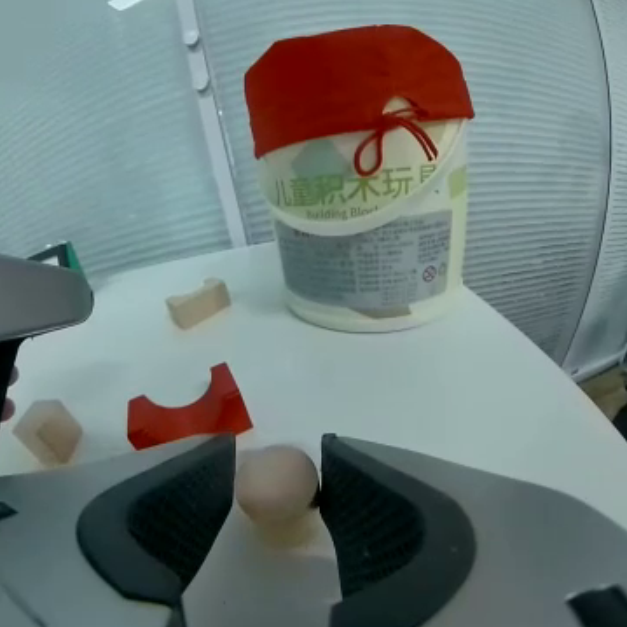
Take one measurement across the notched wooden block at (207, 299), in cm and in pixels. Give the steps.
Actual span ≈ 6.6 cm
Endpoints: (169, 317), (228, 290)
Span in the image = √((228 - 169)² + (317 - 290)²) = 65 px
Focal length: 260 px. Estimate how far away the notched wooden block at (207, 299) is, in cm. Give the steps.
Depth = focal length × actual span / span in the image = 260 × 6.6 / 65 = 26.4 cm
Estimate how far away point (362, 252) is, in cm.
16.3
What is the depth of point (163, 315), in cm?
29.6
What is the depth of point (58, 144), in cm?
44.3
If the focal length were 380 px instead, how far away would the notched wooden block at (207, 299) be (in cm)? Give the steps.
Depth = focal length × actual span / span in the image = 380 × 6.6 / 65 = 38.6 cm
